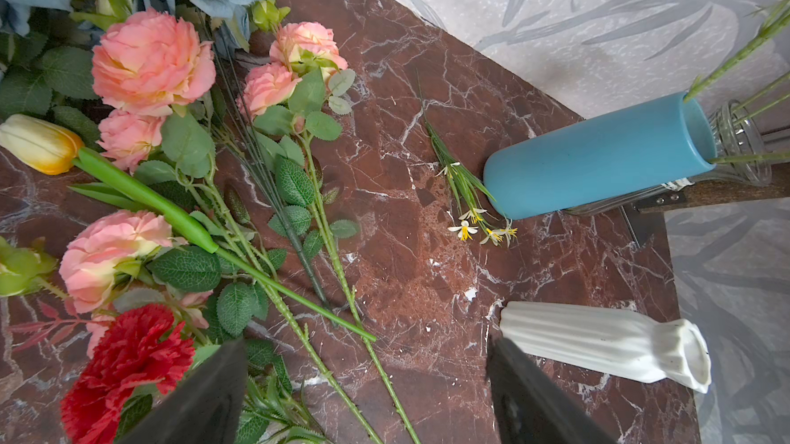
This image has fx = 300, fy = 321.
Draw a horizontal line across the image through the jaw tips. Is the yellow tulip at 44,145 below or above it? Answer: above
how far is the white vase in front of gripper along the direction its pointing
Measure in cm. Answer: around 12.7 centimeters
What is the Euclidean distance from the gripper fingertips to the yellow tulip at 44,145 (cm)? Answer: around 26.0 centimeters
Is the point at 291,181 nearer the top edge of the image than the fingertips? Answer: yes
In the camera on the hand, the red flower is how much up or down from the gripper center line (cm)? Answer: 6.5 centimeters down
